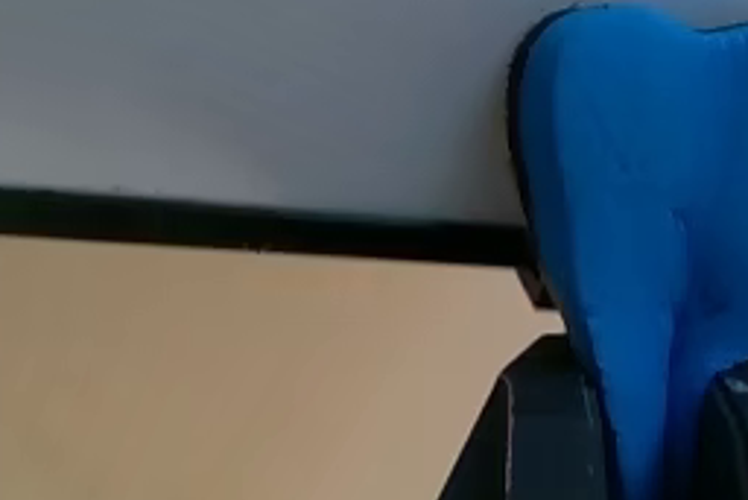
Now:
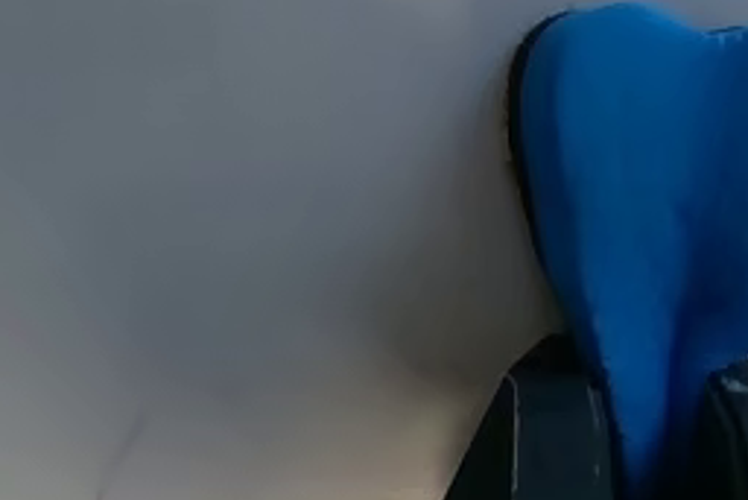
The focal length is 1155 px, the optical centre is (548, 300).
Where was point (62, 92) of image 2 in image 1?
out of view
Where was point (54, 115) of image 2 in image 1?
out of view
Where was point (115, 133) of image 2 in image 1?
out of view
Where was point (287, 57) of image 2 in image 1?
out of view
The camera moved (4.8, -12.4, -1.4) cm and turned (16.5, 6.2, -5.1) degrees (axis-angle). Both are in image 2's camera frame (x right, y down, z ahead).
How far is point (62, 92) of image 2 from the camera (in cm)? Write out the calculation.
Same point in image 1: out of view, so can't triangulate
Depth ≈ 11.0 cm
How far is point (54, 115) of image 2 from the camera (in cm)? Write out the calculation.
Same point in image 1: out of view, so can't triangulate
Depth ≈ 11.1 cm
